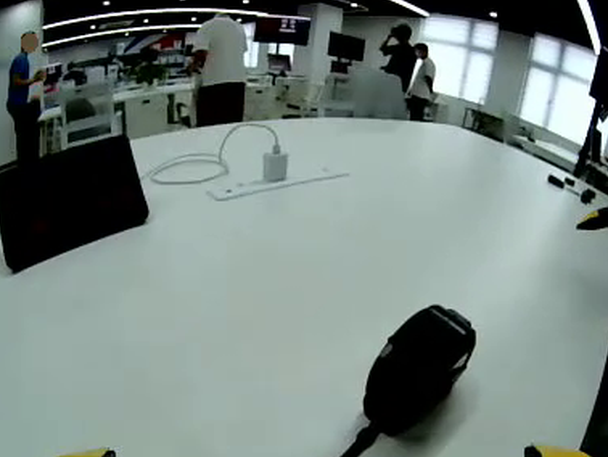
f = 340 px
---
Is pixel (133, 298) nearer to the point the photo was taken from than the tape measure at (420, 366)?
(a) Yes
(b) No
b
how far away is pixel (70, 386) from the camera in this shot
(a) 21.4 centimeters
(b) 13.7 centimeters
a
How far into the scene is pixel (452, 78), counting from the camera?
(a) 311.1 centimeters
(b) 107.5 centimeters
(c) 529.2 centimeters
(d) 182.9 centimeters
c
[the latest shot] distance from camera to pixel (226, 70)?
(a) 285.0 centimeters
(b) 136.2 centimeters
a
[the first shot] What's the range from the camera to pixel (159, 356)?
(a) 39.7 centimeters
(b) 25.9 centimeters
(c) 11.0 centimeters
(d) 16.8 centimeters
b
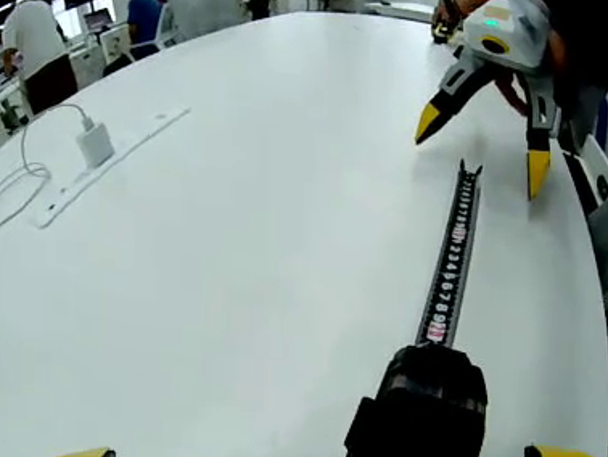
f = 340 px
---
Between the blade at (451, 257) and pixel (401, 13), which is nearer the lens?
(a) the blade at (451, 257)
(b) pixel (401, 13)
a
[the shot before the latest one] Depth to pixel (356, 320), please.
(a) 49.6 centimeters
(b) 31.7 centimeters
b
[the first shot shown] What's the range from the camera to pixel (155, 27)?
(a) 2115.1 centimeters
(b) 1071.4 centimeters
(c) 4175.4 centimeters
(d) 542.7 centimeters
d
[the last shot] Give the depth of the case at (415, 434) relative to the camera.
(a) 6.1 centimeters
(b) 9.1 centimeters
b
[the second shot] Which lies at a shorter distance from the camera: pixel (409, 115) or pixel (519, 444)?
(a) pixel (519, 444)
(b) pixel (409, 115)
a
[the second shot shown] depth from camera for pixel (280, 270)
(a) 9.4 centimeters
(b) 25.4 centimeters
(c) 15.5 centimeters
b
